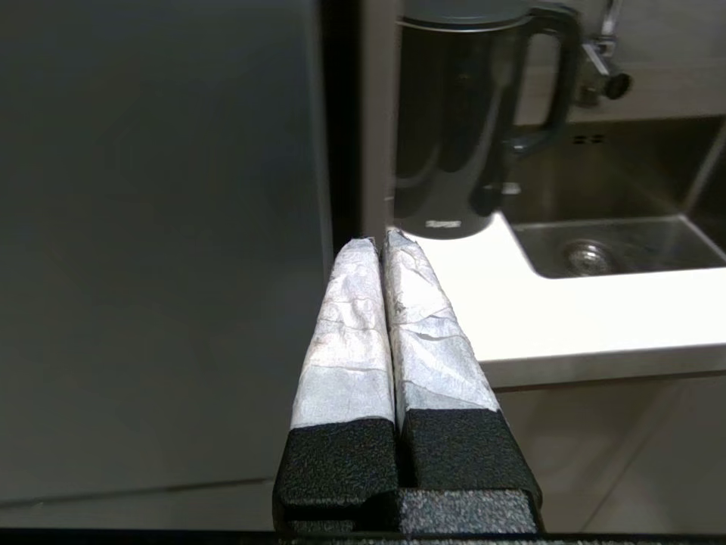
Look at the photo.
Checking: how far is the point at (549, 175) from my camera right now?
91.8 cm.
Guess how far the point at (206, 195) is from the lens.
22.1 cm.
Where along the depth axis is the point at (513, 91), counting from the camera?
49.7 cm.
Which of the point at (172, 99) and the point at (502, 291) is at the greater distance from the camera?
The point at (502, 291).
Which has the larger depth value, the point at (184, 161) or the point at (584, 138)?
The point at (584, 138).
